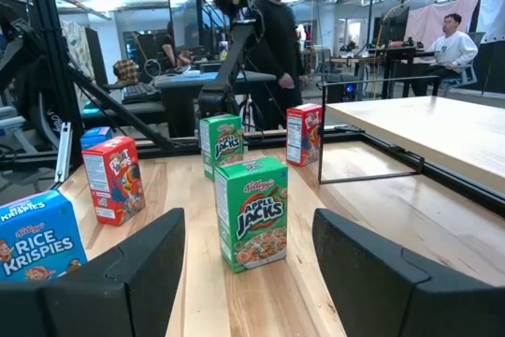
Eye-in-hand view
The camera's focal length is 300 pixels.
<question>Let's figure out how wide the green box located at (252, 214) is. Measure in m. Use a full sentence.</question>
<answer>Edge to edge, the green box located at (252, 214) spans 0.080 m.</answer>
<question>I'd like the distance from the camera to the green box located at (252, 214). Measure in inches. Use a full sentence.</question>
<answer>The green box located at (252, 214) lies at roughly 13.1 in from the camera.</answer>
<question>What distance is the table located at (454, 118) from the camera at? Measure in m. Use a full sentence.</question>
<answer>The table located at (454, 118) is at a depth of 0.370 m.</answer>
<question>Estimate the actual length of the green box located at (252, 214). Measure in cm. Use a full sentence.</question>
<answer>Tip to tip, the green box located at (252, 214) measures about 12.6 cm.</answer>
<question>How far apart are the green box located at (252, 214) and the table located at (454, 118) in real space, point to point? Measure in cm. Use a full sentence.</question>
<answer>The distance from the green box located at (252, 214) to the table located at (454, 118) is 27.9 cm.</answer>
